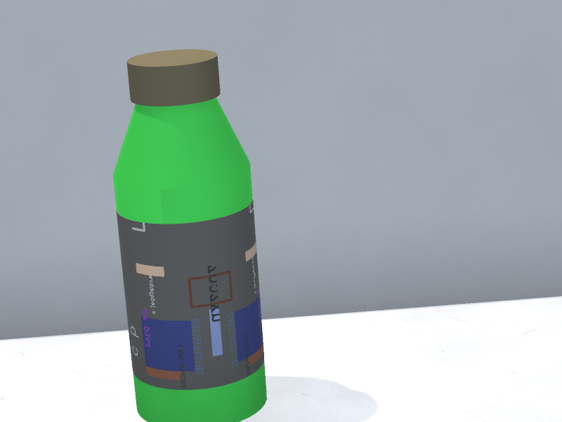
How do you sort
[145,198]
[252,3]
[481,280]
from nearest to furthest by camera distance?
[145,198] → [252,3] → [481,280]

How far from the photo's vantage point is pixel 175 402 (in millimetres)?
460

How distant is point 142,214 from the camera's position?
0.443 metres

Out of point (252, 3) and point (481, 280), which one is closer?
point (252, 3)

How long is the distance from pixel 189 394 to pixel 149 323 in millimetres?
27

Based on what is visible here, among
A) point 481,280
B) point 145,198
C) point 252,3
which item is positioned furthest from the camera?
point 481,280

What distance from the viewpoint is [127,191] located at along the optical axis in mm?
445

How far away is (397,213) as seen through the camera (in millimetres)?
558

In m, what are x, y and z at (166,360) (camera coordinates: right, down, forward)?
(-0.038, 0.050, 0.456)

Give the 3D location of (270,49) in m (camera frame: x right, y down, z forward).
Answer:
(-0.004, -0.064, 0.536)

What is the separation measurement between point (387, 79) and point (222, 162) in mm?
122

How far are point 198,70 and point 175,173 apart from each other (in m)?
0.034

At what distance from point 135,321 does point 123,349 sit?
0.077 meters

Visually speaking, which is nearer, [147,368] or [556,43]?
[147,368]

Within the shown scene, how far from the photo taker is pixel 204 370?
45.6 centimetres

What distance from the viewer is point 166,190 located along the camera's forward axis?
0.438m

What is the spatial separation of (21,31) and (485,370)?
0.722 ft

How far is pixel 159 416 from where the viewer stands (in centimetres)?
46.5

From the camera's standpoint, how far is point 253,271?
18.18 inches

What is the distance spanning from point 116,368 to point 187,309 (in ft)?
0.263

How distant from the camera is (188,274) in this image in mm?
446

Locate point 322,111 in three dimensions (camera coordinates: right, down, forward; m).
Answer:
(0.016, -0.040, 0.544)
